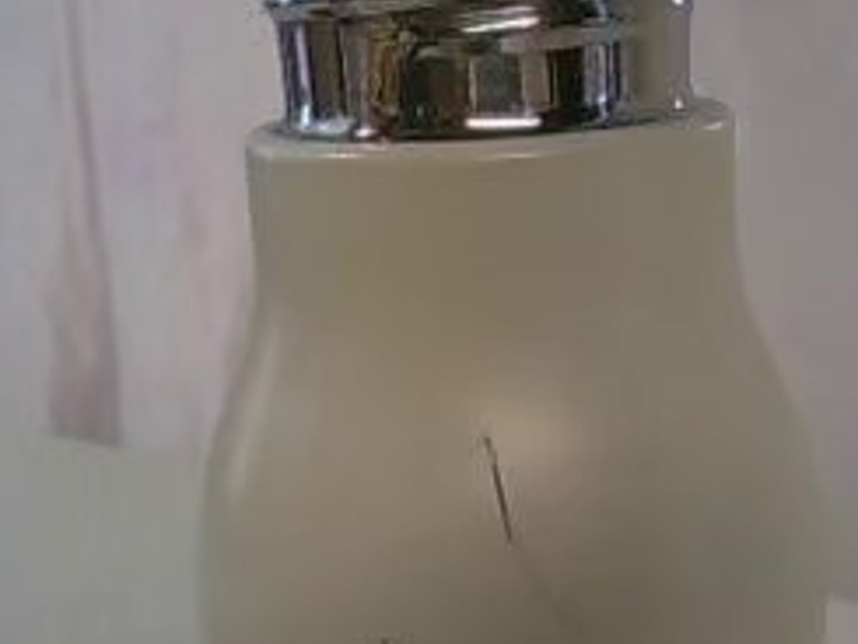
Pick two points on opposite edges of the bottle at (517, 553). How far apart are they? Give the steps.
Actual span ≈ 6.0 cm
Opposite edges: (200, 563), (816, 544)
Span in the image = √((816 - 200)² + (563 - 544)²) = 616 px
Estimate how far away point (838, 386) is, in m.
0.539
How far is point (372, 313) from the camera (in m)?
0.118
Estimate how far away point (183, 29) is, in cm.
65.9
